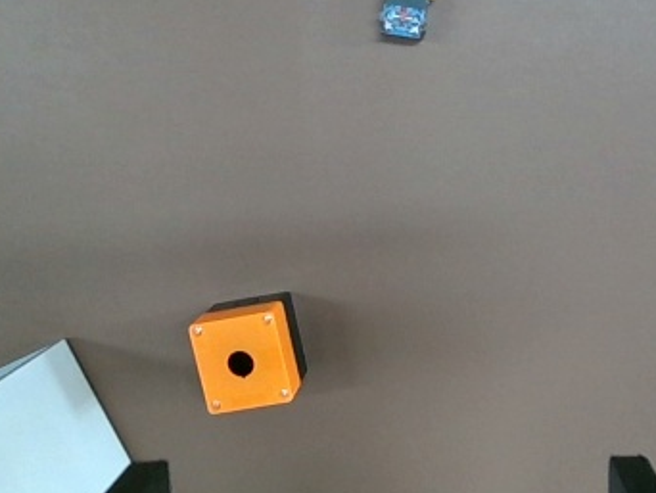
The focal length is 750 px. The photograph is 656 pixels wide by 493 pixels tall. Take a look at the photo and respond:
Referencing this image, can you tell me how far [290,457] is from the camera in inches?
27.87

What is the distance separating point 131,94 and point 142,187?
80 mm

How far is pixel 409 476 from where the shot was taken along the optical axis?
69.2 cm

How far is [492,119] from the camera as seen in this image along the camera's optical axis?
2.003 ft

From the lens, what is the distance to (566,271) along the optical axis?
0.625 meters

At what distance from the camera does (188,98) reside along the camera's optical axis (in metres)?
0.655

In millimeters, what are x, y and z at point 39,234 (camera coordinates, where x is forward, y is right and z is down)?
(705, -253, -12)

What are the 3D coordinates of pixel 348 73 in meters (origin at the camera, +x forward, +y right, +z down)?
(0.625, 0.018, -0.146)

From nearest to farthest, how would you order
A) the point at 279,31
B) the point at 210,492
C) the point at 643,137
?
the point at 643,137 < the point at 279,31 < the point at 210,492

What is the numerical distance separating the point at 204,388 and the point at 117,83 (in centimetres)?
27.0

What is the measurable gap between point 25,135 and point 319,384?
33.9cm

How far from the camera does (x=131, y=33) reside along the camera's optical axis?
65.2cm

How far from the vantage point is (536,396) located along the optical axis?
0.654 metres

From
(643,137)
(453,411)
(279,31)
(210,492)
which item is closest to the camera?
(643,137)

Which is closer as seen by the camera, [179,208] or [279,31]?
[279,31]

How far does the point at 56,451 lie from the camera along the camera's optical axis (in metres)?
0.641

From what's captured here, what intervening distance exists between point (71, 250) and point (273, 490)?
28.5cm

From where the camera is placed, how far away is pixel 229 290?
68.4 cm

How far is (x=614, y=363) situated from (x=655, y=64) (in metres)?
0.262

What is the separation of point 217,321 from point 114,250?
13.5cm

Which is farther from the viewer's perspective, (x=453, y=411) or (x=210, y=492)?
(x=210, y=492)

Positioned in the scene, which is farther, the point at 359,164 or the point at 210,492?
the point at 210,492

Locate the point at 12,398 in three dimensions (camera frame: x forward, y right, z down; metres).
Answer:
(0.621, -0.240, 0.116)
